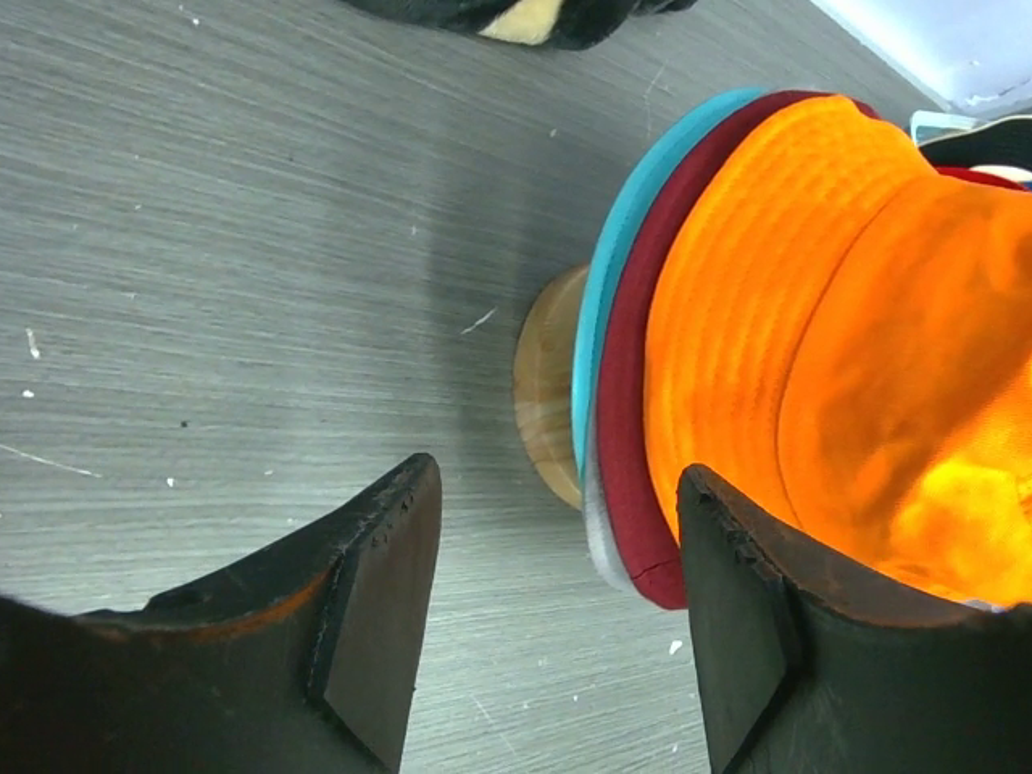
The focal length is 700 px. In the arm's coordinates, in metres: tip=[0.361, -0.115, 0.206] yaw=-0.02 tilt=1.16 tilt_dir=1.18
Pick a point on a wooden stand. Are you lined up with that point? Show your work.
Wooden stand: pixel (544, 353)
Going straight down, the gripper lands at: (278, 485)
Gap right in the picture: about 0.122 m
Gap up in the picture: about 0.068 m
Picture right, in the arm's axes = (cos(yaw), sin(yaw)) = (cos(-0.02), sin(-0.02)) = (1.000, -0.020)
Picture up, in the arm's axes = (-sin(yaw), cos(yaw)) = (0.020, 1.000)
Move = gap right * picture right + gap up * picture up = 0.122 * (1.000, -0.020) + 0.068 * (0.020, 1.000) = (0.123, 0.066) m
Goal = tip + move = (0.361, -0.115) + (0.123, 0.066) = (0.484, -0.049) m
Length of the move = sqrt(0.123^2 + 0.066^2) = 0.140 m
Lined up (within 0.02 m)? 0.140 >= 0.02, so no
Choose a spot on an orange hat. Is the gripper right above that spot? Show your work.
Orange hat: pixel (929, 334)
Going straight down, the gripper lands at: (278, 485)
Gap right in the picture: about 0.119 m
Gap up in the picture: about 0.042 m
Picture right, in the arm's axes = (cos(yaw), sin(yaw)) = (cos(-0.02), sin(-0.02)) = (1.000, -0.020)
Picture up, in the arm's axes = (-sin(yaw), cos(yaw)) = (0.020, 1.000)
Move = gap right * picture right + gap up * picture up = 0.119 * (1.000, -0.020) + 0.042 * (0.020, 1.000) = (0.120, 0.040) m
Goal = tip + move = (0.361, -0.115) + (0.120, 0.040) = (0.481, -0.075) m
Length of the move = sqrt(0.120^2 + 0.040^2) = 0.126 m
Lined up (within 0.02 m)? 0.126 >= 0.02, so no
